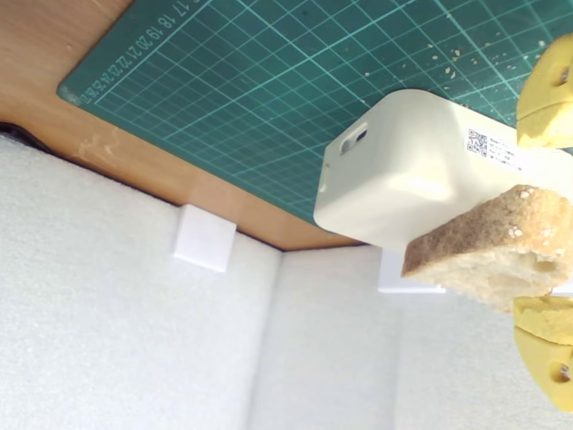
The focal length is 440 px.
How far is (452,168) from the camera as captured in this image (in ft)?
0.79

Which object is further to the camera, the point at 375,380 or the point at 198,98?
the point at 375,380

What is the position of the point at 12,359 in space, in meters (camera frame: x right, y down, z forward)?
(-0.243, 0.128, 0.393)

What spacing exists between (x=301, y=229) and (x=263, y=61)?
0.943 ft

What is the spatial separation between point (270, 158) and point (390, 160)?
14.3 cm

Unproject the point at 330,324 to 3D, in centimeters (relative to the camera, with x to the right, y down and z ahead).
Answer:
(5.0, 12.6, 51.3)

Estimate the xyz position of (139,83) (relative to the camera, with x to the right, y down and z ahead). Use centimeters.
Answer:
(-9.7, -8.7, 29.8)

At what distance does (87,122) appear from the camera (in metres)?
0.37

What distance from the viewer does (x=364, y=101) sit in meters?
0.27

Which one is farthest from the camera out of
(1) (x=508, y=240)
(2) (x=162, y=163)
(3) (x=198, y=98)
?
(2) (x=162, y=163)

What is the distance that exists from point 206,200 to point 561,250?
1.187 ft

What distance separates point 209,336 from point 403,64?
1.305 ft

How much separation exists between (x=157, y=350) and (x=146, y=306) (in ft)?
0.17

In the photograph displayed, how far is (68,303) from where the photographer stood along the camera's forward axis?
0.43 m

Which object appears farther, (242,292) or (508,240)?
(242,292)

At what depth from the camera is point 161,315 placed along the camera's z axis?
49.0 centimetres

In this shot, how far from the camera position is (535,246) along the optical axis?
0.21 m

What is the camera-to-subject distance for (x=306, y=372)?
1.684 feet

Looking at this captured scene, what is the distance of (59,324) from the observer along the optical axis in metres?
0.42

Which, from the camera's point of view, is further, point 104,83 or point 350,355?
point 350,355

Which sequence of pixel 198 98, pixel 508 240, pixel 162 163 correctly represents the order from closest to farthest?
pixel 508 240, pixel 198 98, pixel 162 163

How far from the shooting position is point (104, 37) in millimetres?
260

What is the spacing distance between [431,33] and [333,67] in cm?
5.5
